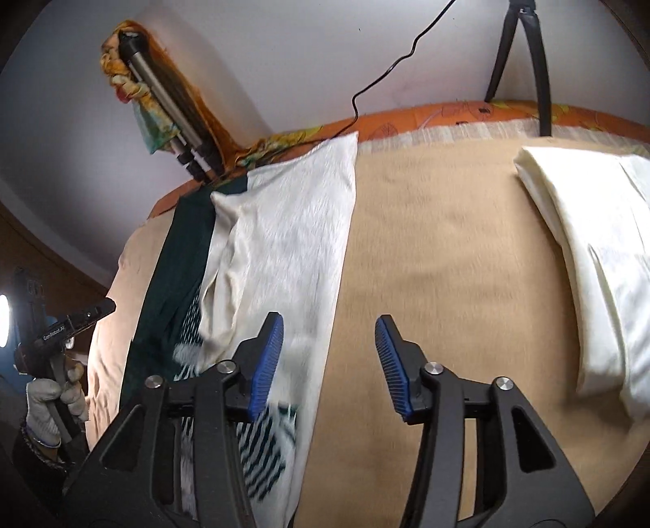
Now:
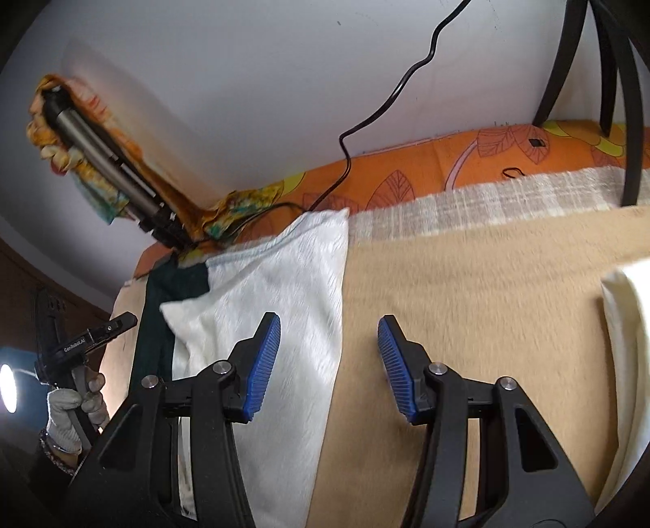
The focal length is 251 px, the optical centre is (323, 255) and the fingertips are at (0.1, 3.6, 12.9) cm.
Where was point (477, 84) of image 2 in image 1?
[444, 73]
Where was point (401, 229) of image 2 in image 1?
[389, 147]
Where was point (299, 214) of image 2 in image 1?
[319, 143]
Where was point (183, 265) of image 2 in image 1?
[215, 188]
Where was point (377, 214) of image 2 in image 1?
[374, 141]
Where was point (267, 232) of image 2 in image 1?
[294, 157]
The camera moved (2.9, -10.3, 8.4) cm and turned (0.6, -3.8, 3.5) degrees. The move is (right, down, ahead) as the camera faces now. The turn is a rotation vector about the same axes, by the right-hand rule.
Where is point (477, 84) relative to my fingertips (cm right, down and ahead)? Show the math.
Same point in image 1: (444, 73)
Lens distortion: noticeable, but triangulation still works here
Corrected for the turn = (444, 73) rotated by (-0.6, 3.8, -3.5) degrees = (452, 63)
Disparity in x = 452 - 477 = -25 px
Pixels from centre = 452 - 323 = 129 px
Depth = (focal length · move right - pixels from centre · move ahead) / disparity = (251 · 2.9 - 129 · 8.4) / (-25) = (727.9 - 1083.6) / (-25) = -355.7 / (-25) = 14.2 cm
Right of the camera ≈ 12.8 cm
Down from the camera ≈ -14.3 cm
From the fingertips = (right, down, depth) - fingertips = (12.8, -14.3, 14.2) - (0.1, 3.6, 12.9) = (12.7, -17.9, 1.3) cm
Between the fingers? no
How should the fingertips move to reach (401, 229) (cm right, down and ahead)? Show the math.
Same point in image 1: (389, 147)
Lens distortion: too large to triangulate
Depth ≈ 16.3 cm
Right of the camera ≈ 5.2 cm
Down from the camera ≈ -1.8 cm
From the fingertips = (right, down, depth) - fingertips = (5.2, -1.8, 16.3) - (0.1, 3.6, 12.9) = (5.1, -5.4, 3.4) cm
Between the fingers? no
